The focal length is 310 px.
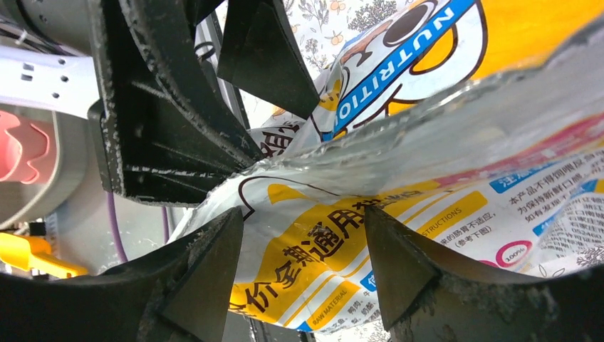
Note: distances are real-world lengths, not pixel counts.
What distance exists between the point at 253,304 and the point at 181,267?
0.09m

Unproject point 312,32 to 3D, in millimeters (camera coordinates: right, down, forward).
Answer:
(9, -182, 393)

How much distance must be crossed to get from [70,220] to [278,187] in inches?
25.19

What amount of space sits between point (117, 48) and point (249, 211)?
8.2 cm

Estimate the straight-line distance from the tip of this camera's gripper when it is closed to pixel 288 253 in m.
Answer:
0.02

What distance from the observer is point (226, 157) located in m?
0.13

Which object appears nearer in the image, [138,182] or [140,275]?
[140,275]

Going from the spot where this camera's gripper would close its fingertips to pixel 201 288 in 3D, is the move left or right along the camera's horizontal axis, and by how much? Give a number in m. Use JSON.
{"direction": "left", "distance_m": 0.030}

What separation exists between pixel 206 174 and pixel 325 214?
0.06 metres

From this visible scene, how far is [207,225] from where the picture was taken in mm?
114

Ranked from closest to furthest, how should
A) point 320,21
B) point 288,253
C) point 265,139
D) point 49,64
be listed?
1. point 288,253
2. point 265,139
3. point 49,64
4. point 320,21

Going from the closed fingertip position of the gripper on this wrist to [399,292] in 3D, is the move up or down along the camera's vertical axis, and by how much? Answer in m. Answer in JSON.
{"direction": "down", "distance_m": 0.018}

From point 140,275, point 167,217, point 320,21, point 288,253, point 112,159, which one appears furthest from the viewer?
point 167,217

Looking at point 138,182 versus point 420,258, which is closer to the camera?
point 420,258

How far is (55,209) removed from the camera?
2.011ft

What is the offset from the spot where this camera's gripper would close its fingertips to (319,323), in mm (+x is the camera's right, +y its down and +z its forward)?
(9, 64, 19)

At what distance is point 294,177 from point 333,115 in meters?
0.04

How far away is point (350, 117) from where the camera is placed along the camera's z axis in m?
0.14

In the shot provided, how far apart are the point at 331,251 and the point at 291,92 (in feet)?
0.34

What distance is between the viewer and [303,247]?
15.2 centimetres

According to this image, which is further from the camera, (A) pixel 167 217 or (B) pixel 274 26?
(A) pixel 167 217

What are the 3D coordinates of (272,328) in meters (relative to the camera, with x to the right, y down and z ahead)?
(-0.039, 0.182, 0.364)

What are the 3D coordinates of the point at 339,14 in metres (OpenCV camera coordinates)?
(0.042, -0.197, 0.378)

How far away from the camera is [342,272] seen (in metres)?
0.16

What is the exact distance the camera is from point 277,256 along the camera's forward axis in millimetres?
153

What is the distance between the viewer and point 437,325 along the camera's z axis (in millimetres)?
68

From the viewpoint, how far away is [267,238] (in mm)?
150
